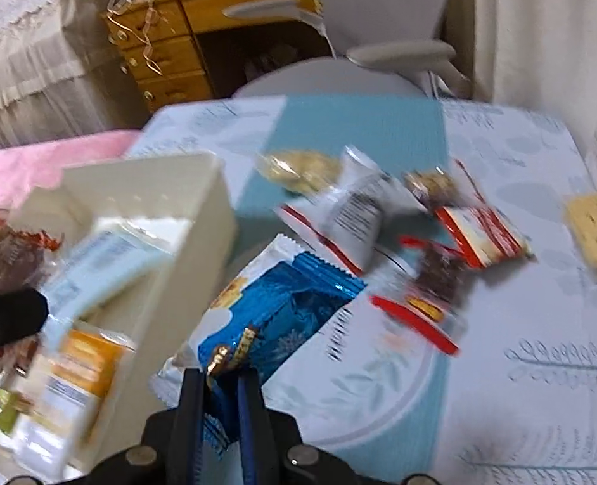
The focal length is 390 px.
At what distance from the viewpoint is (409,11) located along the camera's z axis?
28.54 inches

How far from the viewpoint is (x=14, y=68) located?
125.0 cm

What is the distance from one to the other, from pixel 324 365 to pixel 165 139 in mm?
420

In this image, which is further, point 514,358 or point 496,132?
point 496,132

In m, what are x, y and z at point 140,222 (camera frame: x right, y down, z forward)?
(-0.181, -0.026, 0.422)

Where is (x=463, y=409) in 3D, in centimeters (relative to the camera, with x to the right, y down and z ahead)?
(12.7, 11.7, 25.0)

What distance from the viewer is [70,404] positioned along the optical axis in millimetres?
219

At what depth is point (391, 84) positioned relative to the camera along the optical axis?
905mm

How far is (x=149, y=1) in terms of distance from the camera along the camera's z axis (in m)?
1.10

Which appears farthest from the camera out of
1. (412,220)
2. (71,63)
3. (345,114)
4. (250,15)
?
(71,63)

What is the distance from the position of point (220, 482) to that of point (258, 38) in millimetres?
1802

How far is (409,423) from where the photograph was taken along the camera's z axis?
0.820 feet

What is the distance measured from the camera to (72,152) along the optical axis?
2.712ft

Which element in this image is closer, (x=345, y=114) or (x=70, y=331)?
(x=70, y=331)

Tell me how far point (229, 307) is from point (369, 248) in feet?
0.74

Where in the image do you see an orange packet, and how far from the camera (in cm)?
(85, 362), 23.6 cm

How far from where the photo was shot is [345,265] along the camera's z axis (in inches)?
13.32

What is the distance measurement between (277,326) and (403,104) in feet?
1.57
